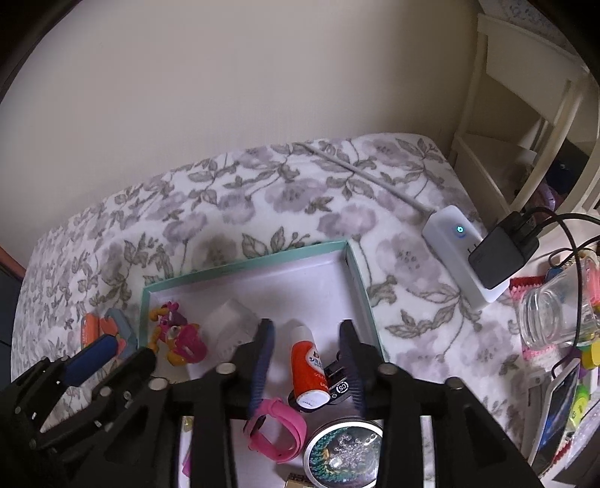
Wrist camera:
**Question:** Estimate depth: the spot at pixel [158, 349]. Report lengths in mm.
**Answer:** roughly 184 millimeters

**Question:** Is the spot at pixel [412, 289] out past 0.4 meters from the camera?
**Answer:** no

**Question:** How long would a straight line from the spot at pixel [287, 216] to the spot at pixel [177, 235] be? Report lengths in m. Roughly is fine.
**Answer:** roughly 0.15 meters

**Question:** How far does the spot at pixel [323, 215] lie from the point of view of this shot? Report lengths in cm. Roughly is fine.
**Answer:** roughly 27 centimeters

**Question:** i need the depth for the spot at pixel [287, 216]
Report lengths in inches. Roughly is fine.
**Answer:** roughly 11 inches

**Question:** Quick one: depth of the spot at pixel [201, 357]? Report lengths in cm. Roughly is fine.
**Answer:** roughly 18 centimeters

